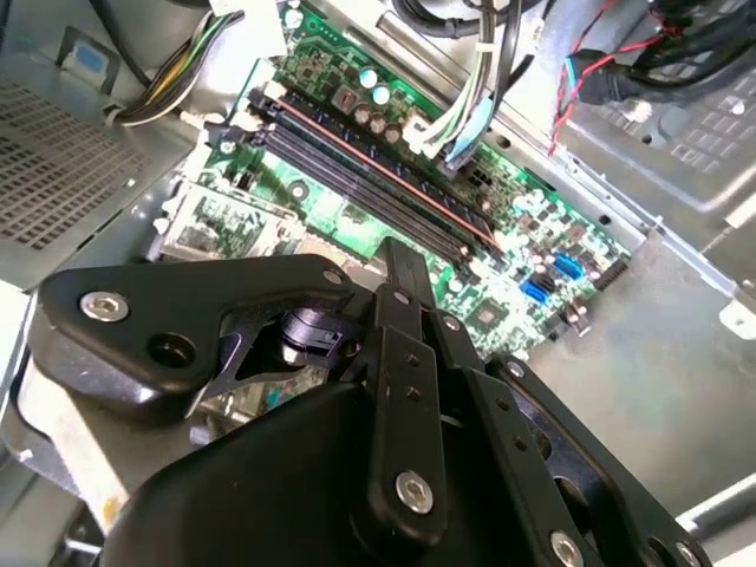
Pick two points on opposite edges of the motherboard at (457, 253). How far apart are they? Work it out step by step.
Actual size ≈ 23.7 cm
Endpoints: (244, 135), (589, 327)
Size in the image = √((589 − 244)² + (327 − 135)²) = 395 px
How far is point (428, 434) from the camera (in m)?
0.074
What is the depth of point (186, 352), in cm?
7.2
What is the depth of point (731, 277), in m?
0.135
